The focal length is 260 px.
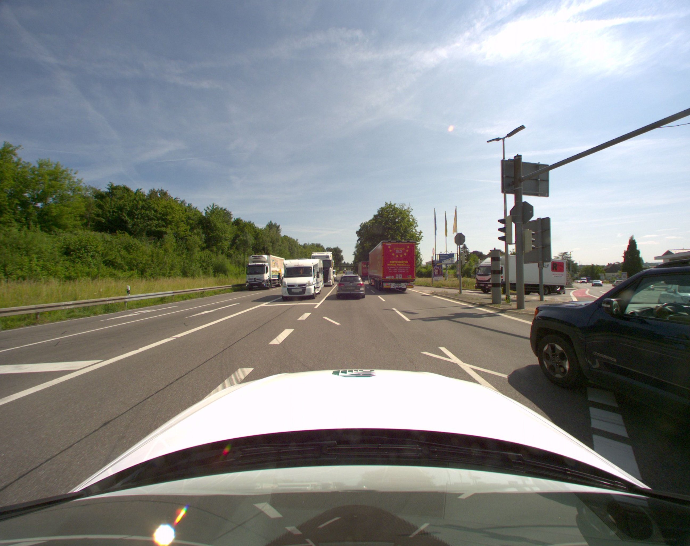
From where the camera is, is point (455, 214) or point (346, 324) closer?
point (346, 324)

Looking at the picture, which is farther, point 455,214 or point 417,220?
point 417,220

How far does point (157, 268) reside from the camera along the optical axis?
117 feet

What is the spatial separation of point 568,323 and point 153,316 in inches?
561

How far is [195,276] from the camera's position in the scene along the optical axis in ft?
131

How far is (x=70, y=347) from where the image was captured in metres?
6.37

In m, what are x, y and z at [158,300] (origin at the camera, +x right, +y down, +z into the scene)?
(-13.01, 1.95, 17.59)

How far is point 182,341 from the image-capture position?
6316 mm

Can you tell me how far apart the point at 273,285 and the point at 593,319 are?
101ft

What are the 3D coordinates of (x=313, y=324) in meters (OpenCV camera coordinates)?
(-1.10, 1.62, 7.96)

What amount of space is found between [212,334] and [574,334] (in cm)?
763

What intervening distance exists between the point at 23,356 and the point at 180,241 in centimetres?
4437

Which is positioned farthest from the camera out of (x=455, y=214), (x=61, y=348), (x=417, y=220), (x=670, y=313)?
(x=417, y=220)

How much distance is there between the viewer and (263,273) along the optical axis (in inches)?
1139

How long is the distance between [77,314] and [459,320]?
16.7m

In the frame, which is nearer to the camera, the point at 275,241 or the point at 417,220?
the point at 417,220

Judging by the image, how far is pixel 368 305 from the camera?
40.9ft

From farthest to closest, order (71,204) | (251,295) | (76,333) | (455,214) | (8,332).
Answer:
(455,214), (71,204), (251,295), (8,332), (76,333)

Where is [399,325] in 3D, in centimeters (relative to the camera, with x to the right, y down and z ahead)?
(145, 156, 754)

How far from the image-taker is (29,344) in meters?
6.88

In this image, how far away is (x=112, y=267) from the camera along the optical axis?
30516mm

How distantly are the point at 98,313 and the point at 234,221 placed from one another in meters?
57.8

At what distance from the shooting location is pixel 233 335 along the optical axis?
686 cm
